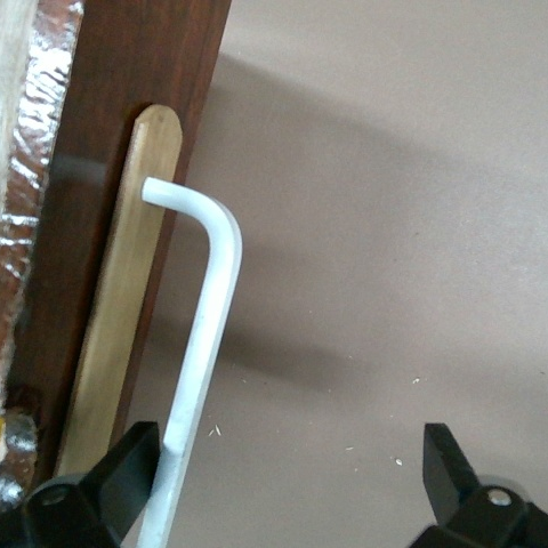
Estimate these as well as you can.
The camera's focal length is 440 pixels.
Along the viewing direction, how far away is the white handle?
A: 0.591 m
B: 0.127 m
C: 0.059 m
D: 0.274 m
Answer:
B
quick check: the white handle left or right of the tool tip
A: right
B: left
Answer:
B
